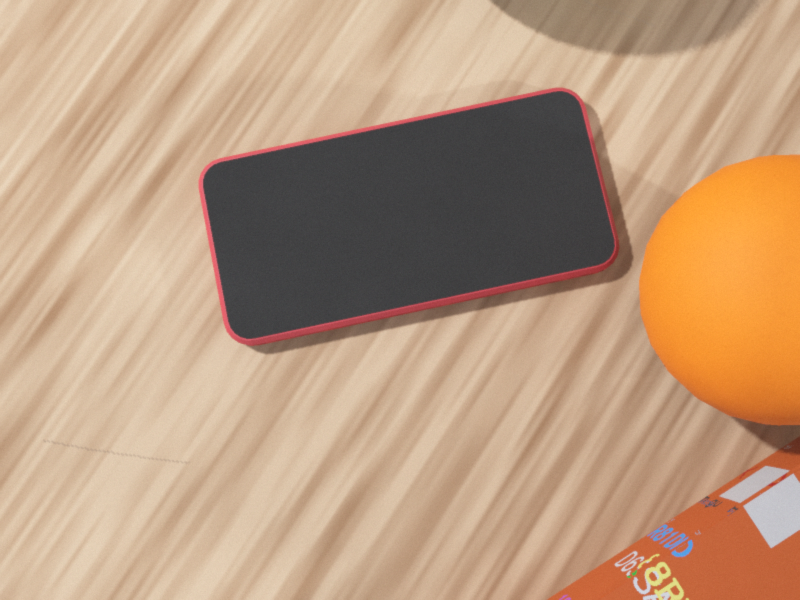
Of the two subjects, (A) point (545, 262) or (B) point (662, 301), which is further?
(A) point (545, 262)

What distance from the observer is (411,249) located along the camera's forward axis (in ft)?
0.934

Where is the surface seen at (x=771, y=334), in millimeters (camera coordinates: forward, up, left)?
(217, -9, -100)

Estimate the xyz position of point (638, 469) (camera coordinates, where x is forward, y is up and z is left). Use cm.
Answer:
(28.2, -5.9, -8.3)

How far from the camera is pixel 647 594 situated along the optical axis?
25.2 cm

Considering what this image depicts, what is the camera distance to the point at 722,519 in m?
0.255

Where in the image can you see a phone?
(406,216)

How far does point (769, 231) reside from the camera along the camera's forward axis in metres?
0.218

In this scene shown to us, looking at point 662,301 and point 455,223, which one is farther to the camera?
point 455,223

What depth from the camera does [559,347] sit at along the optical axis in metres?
0.288

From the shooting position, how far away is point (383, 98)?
0.300 metres

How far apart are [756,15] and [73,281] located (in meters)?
0.271

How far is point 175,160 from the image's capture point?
0.298 m

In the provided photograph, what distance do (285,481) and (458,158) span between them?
0.425ft

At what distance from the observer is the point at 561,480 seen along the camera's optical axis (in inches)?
11.12

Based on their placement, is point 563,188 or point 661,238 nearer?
point 661,238

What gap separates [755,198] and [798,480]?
0.095 m

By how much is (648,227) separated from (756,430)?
0.081 m
